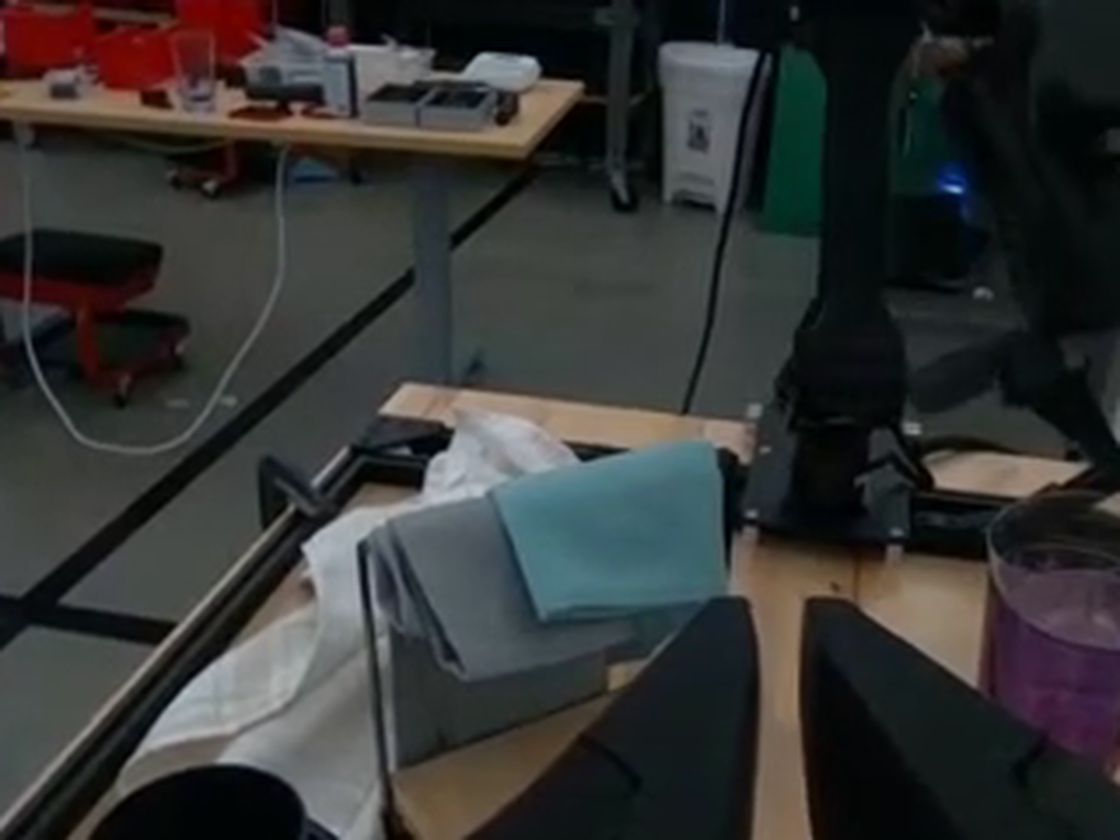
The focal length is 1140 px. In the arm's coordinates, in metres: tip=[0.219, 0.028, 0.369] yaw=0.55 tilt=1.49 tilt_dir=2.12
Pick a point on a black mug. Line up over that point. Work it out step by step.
Black mug: pixel (208, 820)
Going straight down, the gripper lands: below the picture
Error right in the picture: about -0.185 m
Error up in the picture: about 0.249 m
Picture right, in the arm's axes = (cos(yaw), sin(yaw)) = (cos(0.55), sin(0.55)) = (0.853, 0.523)
Picture up, in the arm's axes = (-sin(yaw), cos(yaw)) = (-0.523, 0.853)
Move = error right * picture right + error up * picture up = -0.185 * (0.853, 0.523) + 0.249 * (-0.523, 0.853) = (-0.288, 0.116) m
New position = tip + move = (0.219, 0.028) + (-0.288, 0.116) = (-0.069, 0.144) m
Length of the move = sqrt((-0.288)^2 + 0.116^2) = 0.310 m
Already lined up (within 0.02 m)? 0.310 >= 0.02, so no
